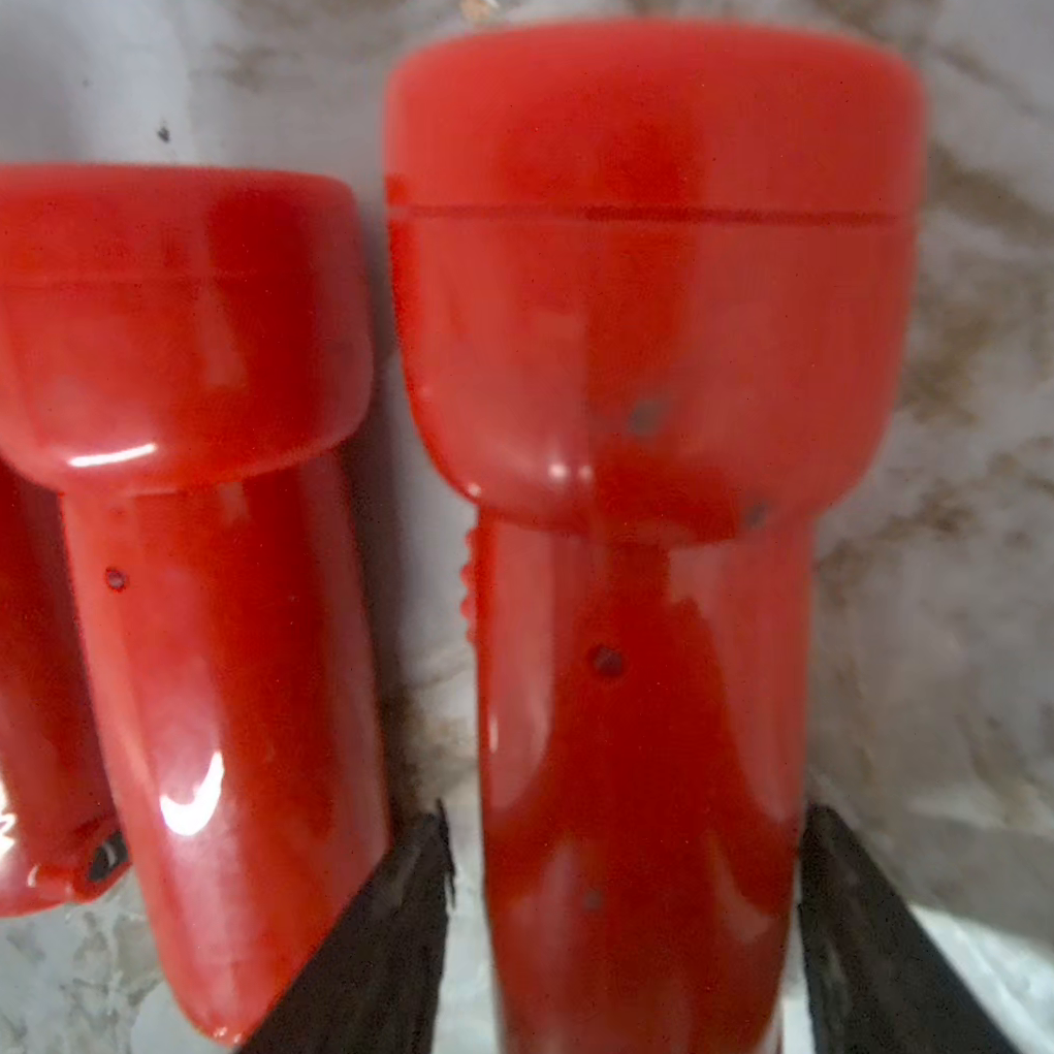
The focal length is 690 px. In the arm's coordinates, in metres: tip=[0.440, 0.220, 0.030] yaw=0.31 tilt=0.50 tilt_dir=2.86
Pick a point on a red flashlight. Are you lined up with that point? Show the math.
Red flashlight: at (152, 299)
Going straight down, the gripper lands at: (627, 849)
Gap right in the image ≈ -0.042 m
Gap up in the image ≈ 0.068 m
Image right, in the arm's axes = (cos(yaw), sin(yaw)) = (cos(0.31), sin(0.31)) = (0.952, 0.305)
Image up, in the arm's axes = (-sin(yaw), cos(yaw)) = (-0.305, 0.952)
Move = gap right * image right + gap up * image up = -0.042 * (0.952, 0.305) + 0.068 * (-0.305, 0.952) = (-0.061, 0.052) m
New position = tip + move = (0.440, 0.220) + (-0.061, 0.052) = (0.379, 0.272) m
Distance to move = sqrt((-0.061)^2 + 0.052^2) = 0.080 m
Lined up (within 0.02 m)? 0.080 >= 0.02, so no
